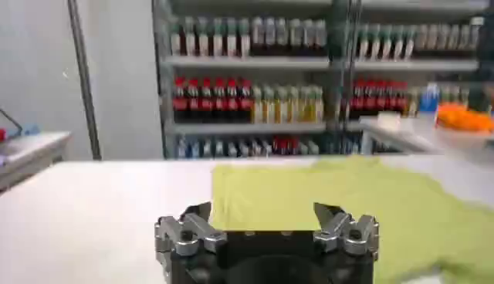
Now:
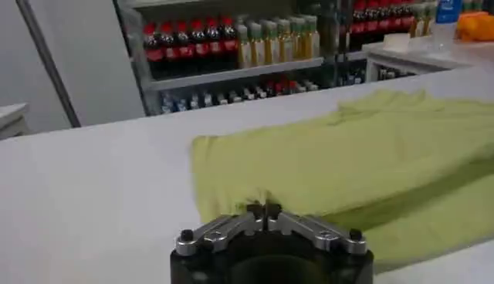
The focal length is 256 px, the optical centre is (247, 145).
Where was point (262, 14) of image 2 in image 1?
[277, 80]
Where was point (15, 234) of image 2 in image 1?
[75, 236]
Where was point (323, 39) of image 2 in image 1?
[326, 108]
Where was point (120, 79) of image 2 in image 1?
[144, 117]
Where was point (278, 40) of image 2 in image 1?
[287, 104]
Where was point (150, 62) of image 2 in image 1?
[175, 109]
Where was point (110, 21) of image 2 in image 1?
[147, 69]
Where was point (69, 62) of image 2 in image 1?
[103, 98]
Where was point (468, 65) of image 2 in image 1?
[441, 150]
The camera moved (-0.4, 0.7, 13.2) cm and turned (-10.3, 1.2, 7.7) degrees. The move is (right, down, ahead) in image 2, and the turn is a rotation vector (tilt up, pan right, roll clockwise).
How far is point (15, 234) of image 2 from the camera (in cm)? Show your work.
Same point in image 1: (75, 236)
Lens distortion: small
Without the rotation = (75, 236) rotated by (10.3, -1.2, -7.7) degrees = (87, 209)
Parallax in x = 87 - 15 = 72 px
Pixels from centre = 87 - 247 = -160 px
Depth = (focal length * move right - pixels from centre * move ahead) / parallax = (256 * (-0.4) - (-160) * 13.2) / 72 = (-102.4 - (-2112)) / 72 = 2009.6 / 72 = 27.9 cm
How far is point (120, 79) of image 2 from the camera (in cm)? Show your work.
Same point in image 1: (144, 117)
Lens distortion: small
Without the rotation = (144, 117) rotated by (10.3, -1.2, -7.7) degrees = (128, 84)
Parallax in x = 128 - 120 = 8 px, too small to triangulate
Depth by eye: about 166.4 cm
